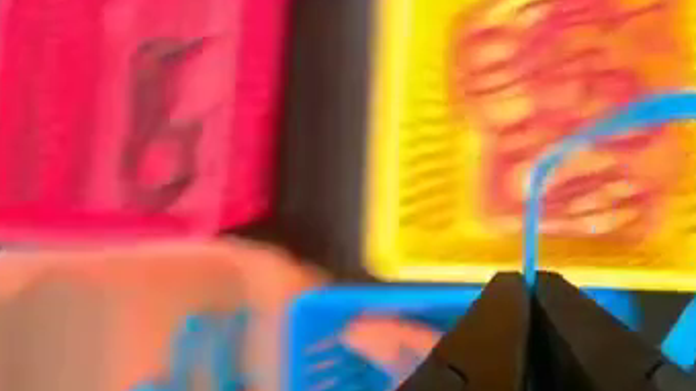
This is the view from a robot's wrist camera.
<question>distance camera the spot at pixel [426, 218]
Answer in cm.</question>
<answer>25</answer>
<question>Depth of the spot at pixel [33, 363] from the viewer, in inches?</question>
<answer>12</answer>
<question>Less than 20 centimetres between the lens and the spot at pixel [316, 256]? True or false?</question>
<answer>false</answer>
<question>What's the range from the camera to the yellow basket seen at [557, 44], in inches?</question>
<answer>10</answer>
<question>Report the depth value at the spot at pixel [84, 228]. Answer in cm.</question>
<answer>28</answer>
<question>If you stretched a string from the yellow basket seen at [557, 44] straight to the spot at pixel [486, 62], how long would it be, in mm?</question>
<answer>30</answer>
